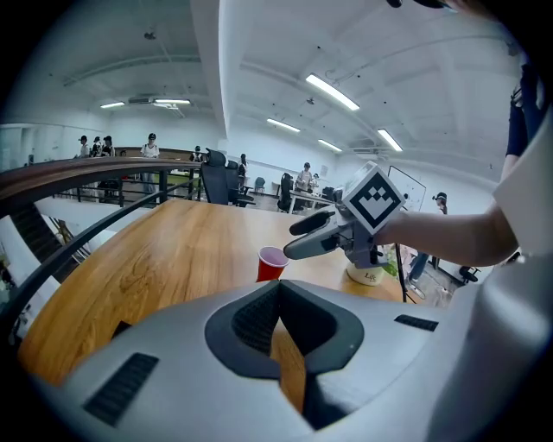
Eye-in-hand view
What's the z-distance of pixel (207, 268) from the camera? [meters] 0.288m
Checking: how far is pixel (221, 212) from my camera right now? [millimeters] 683mm
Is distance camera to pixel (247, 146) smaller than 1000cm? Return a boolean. true
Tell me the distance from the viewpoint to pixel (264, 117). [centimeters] 457.5cm
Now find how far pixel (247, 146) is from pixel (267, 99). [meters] 2.080m
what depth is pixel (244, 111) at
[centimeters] 420.8cm
